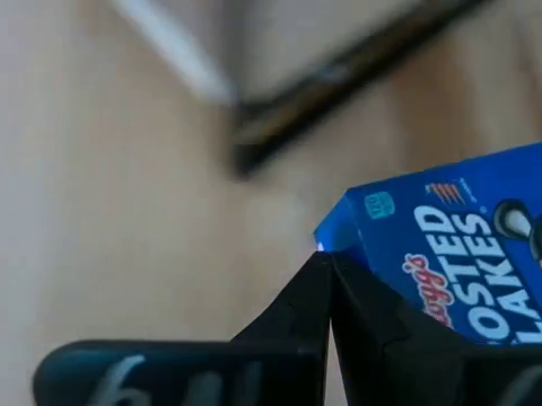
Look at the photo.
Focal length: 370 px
the surface at (x=419, y=36) camera range ... 17.8 centimeters
depth at the surface at (x=223, y=178) ... 14.2 centimeters
the surface at (x=449, y=82) depth beyond the surface at (x=18, y=377) ... 5.5 centimeters
camera distance difference the surface at (x=477, y=140) vs the surface at (x=149, y=273) ... 3.2 centimeters
the surface at (x=259, y=222) observed depth ... 13.7 centimeters
the surface at (x=18, y=377)–the surface at (x=223, y=178) distance ... 8.9 centimeters
